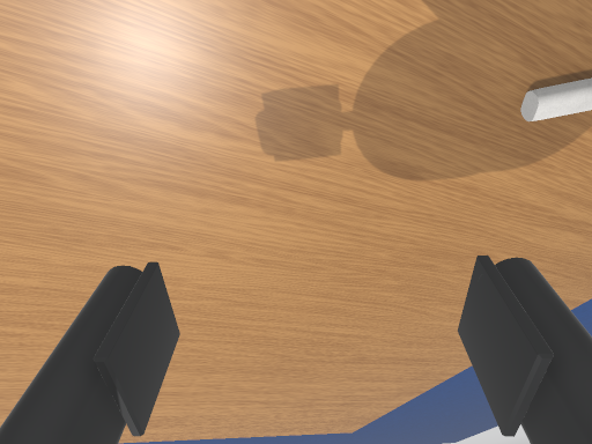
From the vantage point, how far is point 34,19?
0.131 metres

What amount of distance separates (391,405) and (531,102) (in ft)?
1.713

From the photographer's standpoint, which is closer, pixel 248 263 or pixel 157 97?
pixel 157 97

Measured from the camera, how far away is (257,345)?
352 mm

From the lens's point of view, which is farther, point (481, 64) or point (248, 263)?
point (248, 263)

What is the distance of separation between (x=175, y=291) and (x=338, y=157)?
0.153 metres

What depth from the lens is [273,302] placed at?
0.975ft

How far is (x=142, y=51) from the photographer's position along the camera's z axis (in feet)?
0.471

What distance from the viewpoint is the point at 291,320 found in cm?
32.5

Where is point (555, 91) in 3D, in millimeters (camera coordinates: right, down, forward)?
(120, -60, 174)

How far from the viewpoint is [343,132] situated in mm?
184

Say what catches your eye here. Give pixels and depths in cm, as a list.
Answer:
- plug (557, 101): 17.4 cm

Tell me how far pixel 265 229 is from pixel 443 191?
110 millimetres

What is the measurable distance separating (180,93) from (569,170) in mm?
226

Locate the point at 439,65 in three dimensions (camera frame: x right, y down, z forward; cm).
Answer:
(6.3, -6.8, 16.5)

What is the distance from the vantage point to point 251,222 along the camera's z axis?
224mm

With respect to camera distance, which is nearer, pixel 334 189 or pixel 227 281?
pixel 334 189

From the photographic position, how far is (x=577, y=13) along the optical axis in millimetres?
156
